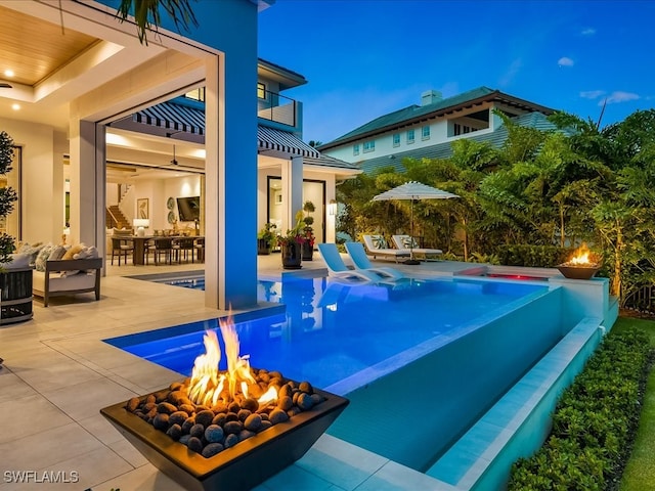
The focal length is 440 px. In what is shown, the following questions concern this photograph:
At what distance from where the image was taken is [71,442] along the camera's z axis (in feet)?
9.56

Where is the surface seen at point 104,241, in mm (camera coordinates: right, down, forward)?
(-6006, -97, 11984)

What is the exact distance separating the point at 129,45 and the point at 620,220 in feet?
37.7

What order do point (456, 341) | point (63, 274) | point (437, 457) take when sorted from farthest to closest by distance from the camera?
1. point (63, 274)
2. point (456, 341)
3. point (437, 457)

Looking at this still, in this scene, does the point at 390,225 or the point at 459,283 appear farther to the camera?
the point at 390,225

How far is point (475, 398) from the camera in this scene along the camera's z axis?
5664mm

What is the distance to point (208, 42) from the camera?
7090 millimetres

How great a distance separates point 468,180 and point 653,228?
23.2 feet

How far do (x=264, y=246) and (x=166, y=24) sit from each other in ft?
44.0

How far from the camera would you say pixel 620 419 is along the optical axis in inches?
204

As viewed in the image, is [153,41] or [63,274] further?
[63,274]

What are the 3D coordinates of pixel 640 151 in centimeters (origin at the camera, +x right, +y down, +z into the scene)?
(810, -243, 1151)

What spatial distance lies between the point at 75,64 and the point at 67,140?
232 inches

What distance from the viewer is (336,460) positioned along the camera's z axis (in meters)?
2.61

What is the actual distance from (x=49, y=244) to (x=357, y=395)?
7837 mm

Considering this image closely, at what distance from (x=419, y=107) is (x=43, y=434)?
100ft

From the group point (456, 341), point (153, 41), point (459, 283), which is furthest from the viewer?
point (459, 283)

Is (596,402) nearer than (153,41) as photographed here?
Yes

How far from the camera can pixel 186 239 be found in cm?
1562

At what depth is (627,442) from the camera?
17.0 ft

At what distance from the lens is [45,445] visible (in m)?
2.87

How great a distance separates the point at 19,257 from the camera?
6.58m

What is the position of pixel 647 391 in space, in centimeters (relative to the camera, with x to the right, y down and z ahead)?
(475, 216, 659)
